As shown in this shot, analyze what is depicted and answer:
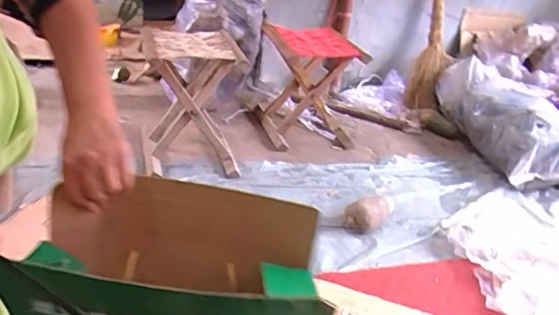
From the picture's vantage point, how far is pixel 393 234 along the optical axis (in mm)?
1305

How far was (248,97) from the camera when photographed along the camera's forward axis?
2045mm

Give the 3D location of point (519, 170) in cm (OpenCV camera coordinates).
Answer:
(74.0, 3.8, 160.2)

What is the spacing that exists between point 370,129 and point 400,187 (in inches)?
15.58

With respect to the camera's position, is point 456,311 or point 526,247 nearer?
point 456,311

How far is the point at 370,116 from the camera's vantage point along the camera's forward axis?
78.88 inches

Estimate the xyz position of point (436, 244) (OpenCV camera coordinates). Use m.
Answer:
(0.390, 0.215, 1.291)

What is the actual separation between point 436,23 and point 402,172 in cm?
85.1

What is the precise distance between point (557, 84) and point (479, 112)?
52.4cm

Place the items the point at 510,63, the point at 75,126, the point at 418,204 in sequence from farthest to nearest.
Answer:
the point at 510,63
the point at 418,204
the point at 75,126

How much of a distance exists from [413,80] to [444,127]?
313 mm

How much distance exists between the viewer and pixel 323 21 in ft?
6.881

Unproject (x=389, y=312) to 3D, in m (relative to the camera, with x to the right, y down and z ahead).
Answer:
(0.216, 0.305, 1.028)

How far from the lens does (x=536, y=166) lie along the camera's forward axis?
1.584 metres

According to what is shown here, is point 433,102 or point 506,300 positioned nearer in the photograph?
point 506,300

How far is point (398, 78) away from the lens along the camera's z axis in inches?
85.08

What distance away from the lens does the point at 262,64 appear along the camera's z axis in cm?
213.0

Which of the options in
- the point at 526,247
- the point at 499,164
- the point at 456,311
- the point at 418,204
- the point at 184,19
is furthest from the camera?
the point at 184,19

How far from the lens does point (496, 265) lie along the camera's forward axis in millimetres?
1215

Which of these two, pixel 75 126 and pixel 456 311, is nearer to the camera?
pixel 75 126

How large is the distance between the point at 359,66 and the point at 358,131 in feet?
1.237

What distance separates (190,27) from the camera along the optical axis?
5.934 feet

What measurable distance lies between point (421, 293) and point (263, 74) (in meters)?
1.300
